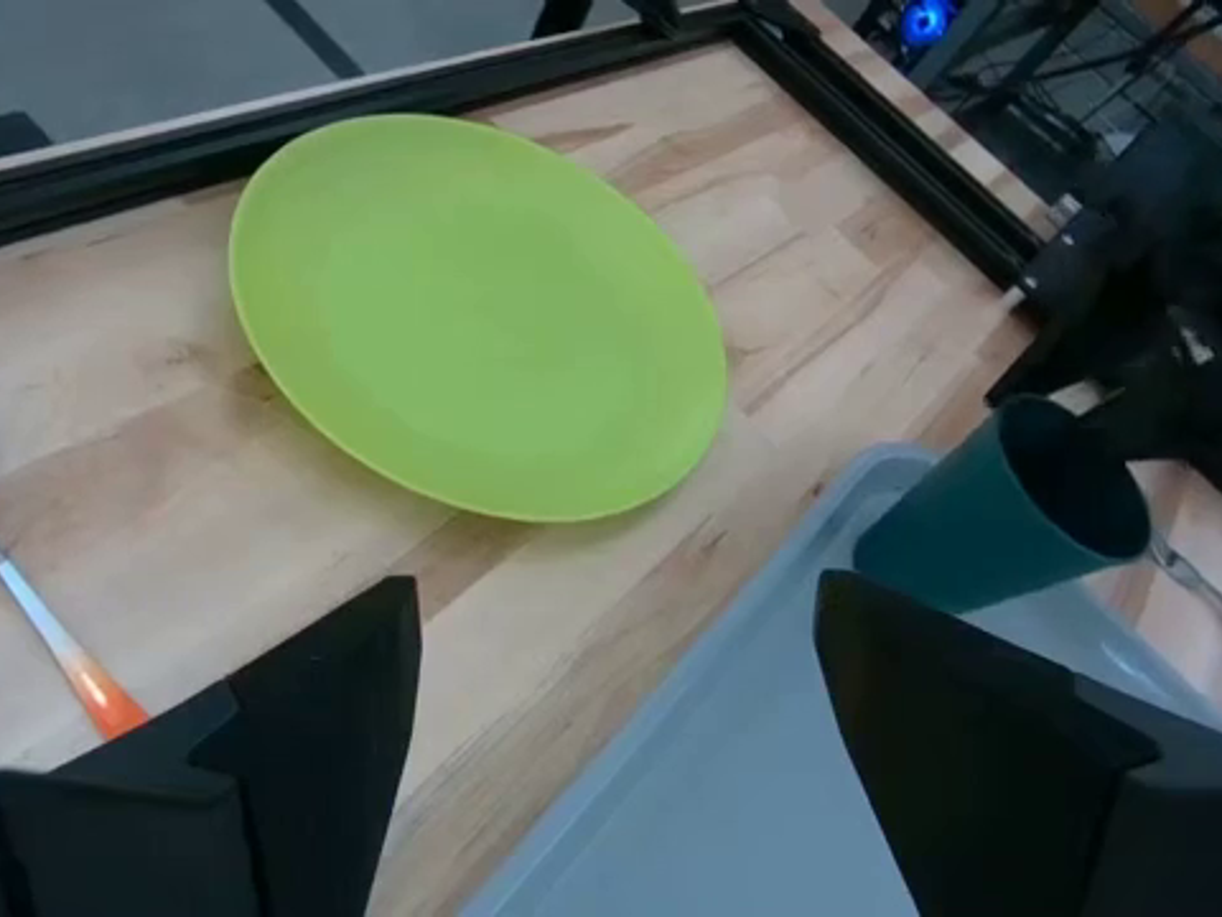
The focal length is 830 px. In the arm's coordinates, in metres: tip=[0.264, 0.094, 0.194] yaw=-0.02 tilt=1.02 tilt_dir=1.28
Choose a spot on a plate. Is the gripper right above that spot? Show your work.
Plate: at (479, 327)
Going straight down, the gripper lands at: (323, 864)
Error right in the picture ≈ 0.038 m
Error up in the picture ≈ 0.242 m
Picture right, in the arm's axes = (cos(yaw), sin(yaw)) = (cos(-0.02), sin(-0.02)) = (1.000, -0.020)
Picture up, in the arm's axes = (-sin(yaw), cos(yaw)) = (0.020, 1.000)
Move = error right × picture right + error up × picture up = 0.038 × (1.000, -0.020) + 0.242 × (0.020, 1.000) = (0.043, 0.241) m
New position = tip + move = (0.264, 0.094) + (0.043, 0.241) = (0.307, 0.335) m
Length of the move = √(0.043² + 0.241²) = 0.245 m
Lined up (within 0.02 m)? 0.245 ≥ 0.02, so no
